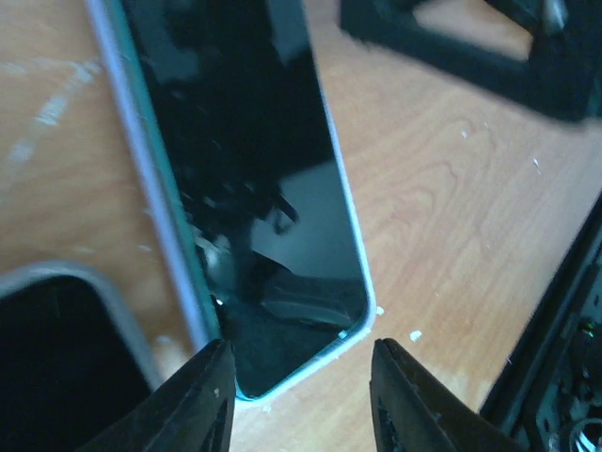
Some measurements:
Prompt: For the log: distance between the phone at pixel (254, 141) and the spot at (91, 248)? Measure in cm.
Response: 6.1

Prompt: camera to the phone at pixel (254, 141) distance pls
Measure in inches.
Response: 5.0

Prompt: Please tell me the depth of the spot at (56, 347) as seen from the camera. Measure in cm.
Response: 9.2

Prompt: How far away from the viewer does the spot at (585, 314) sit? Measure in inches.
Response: 12.4

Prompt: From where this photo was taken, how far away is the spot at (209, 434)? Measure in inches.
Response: 3.1

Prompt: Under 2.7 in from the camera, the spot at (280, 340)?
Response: no

